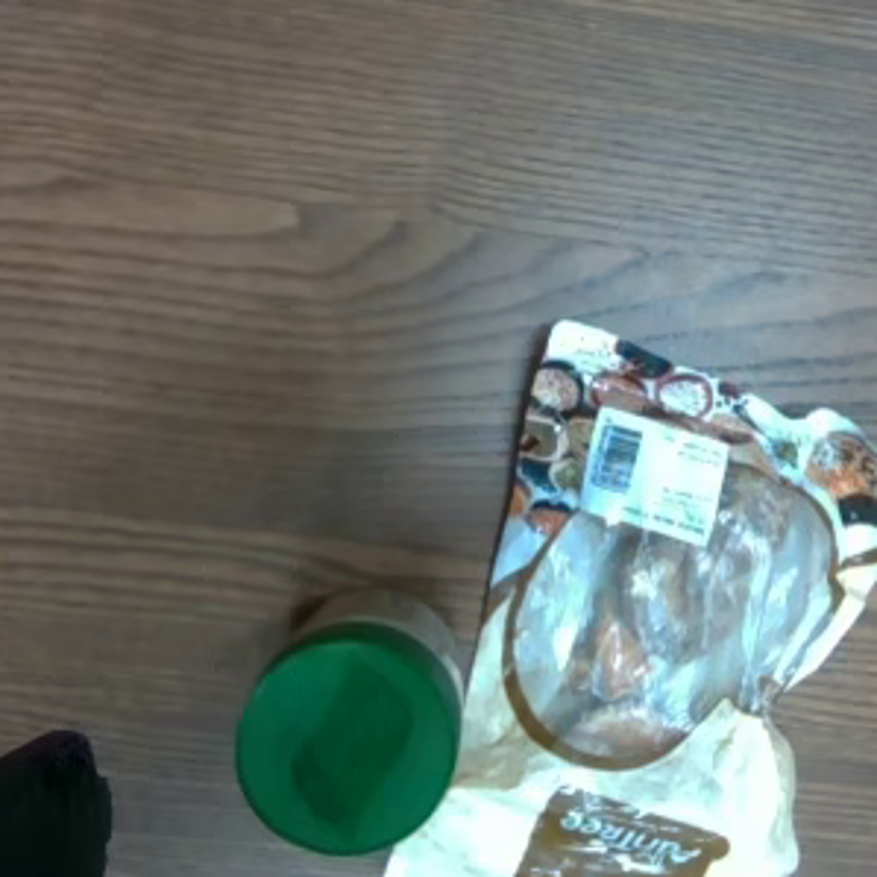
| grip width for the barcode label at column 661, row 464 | 1.8 inches |
